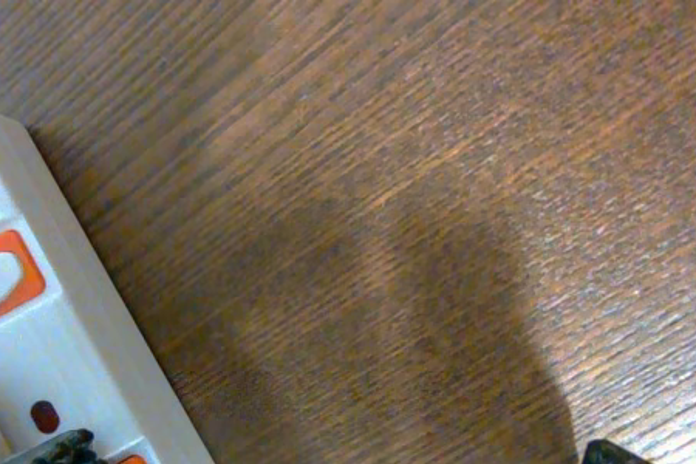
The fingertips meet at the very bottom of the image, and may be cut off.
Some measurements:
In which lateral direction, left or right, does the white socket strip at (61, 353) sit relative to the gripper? Left.
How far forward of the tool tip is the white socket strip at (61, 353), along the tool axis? Approx. 1.3 cm.
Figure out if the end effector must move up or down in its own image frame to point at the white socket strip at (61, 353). Up.
